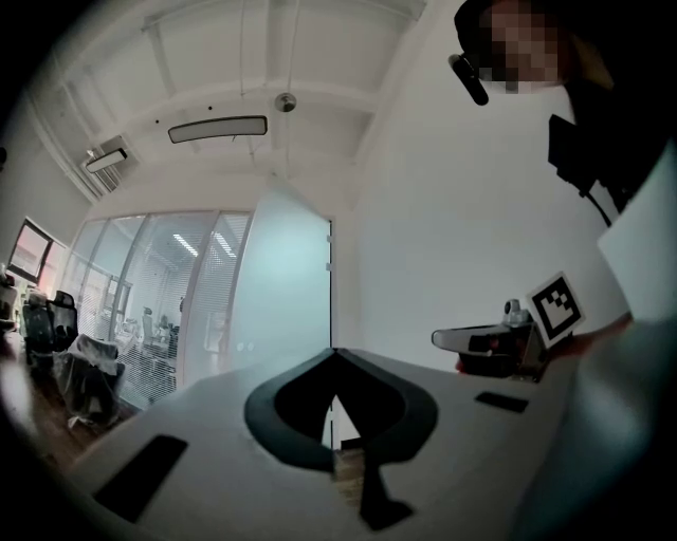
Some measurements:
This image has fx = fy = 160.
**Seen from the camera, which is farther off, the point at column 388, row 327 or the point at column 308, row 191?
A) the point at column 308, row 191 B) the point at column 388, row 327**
A

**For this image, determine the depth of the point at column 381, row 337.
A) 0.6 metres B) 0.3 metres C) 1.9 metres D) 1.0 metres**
D

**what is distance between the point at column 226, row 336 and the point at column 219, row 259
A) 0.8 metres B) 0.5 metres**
A

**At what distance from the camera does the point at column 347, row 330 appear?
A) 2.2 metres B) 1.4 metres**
B

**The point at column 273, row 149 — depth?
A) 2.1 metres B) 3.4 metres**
A

